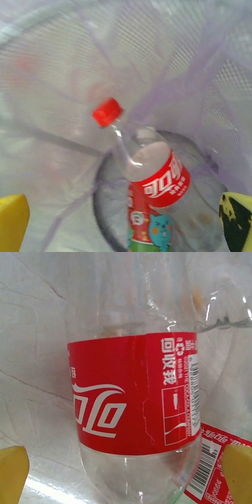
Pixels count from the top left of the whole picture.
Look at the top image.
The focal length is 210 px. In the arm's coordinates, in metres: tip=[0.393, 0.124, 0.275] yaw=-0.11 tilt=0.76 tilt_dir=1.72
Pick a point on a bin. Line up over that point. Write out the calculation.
Bin: at (206, 68)
Spot straight below the gripper: (153, 193)
Error right in the picture ≈ 0.047 m
Error up in the picture ≈ 0.076 m
Picture right, in the arm's axes = (cos(yaw), sin(yaw)) = (cos(-0.11), sin(-0.11)) = (0.994, -0.110)
Picture up, in the arm's axes = (-sin(yaw), cos(yaw)) = (0.110, 0.994)
Move = error right × picture right + error up × picture up = 0.047 × (0.994, -0.110) + 0.076 × (0.110, 0.994) = (0.055, 0.070) m
New position = tip + move = (0.393, 0.124) + (0.055, 0.070) = (0.448, 0.194) m
Distance to move = √(0.055² + 0.070²) = 0.089 m
Lined up to begin with (within 0.02 m)? 0.089 ≥ 0.02, so no
